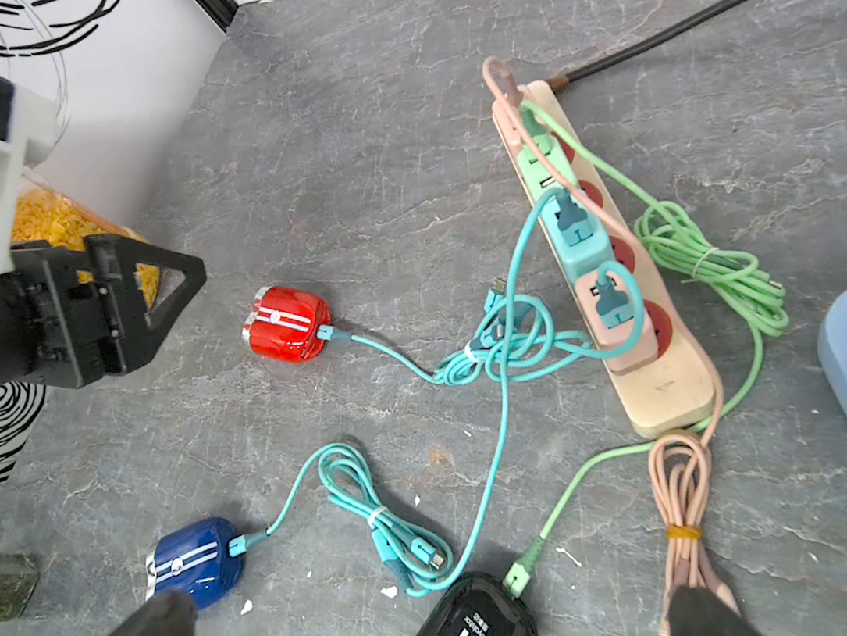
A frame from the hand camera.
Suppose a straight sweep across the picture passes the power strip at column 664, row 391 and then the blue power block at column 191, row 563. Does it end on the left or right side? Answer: left
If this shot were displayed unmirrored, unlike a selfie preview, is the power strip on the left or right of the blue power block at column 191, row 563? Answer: right
